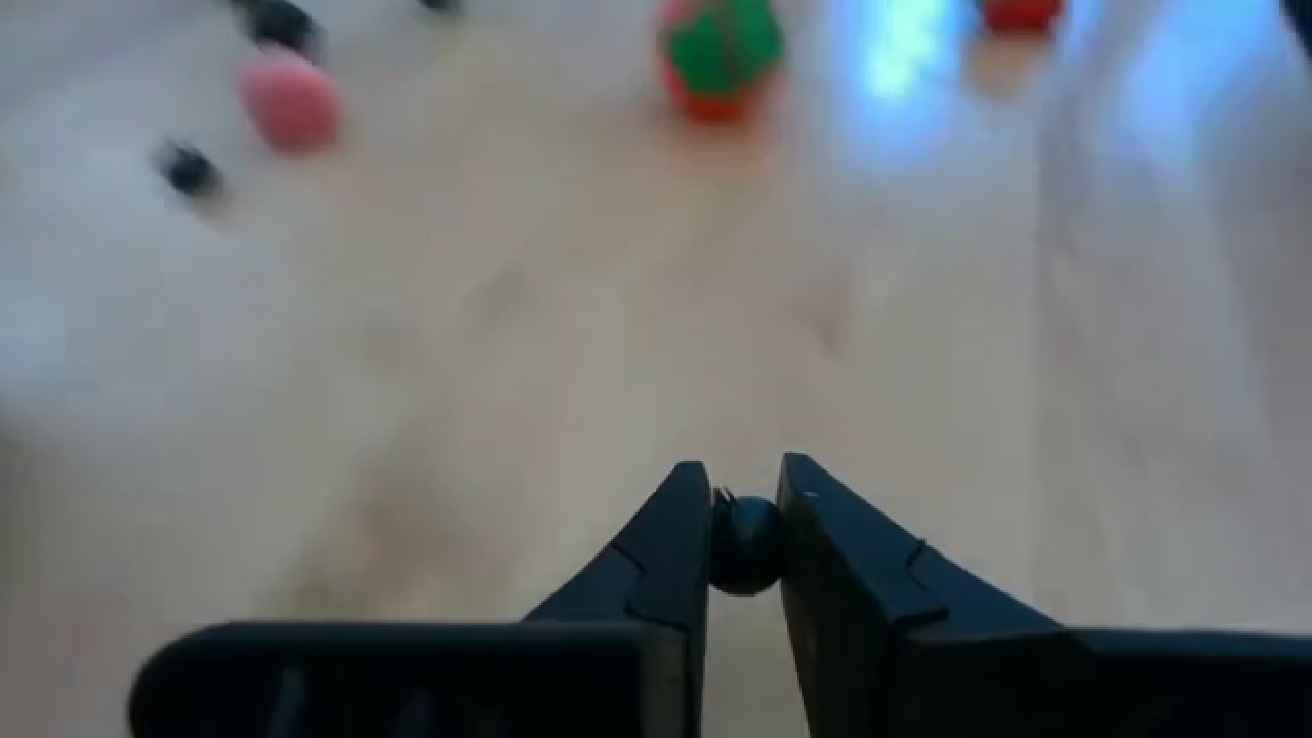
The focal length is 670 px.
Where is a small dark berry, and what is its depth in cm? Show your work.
Location: (745, 550)
Opposite edges: (746, 596), (751, 497)
Size in the image = sqrt((751 - 746)^2 + (596 - 497)^2) = 99 px
Actual size ≈ 1.4 cm
Distance from the camera = focal length * actual size / size in the image = 670 * 1.4 / 99 = 9.5 cm
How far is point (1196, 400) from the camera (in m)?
0.165
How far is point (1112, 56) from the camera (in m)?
0.276
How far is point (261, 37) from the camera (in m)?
0.275
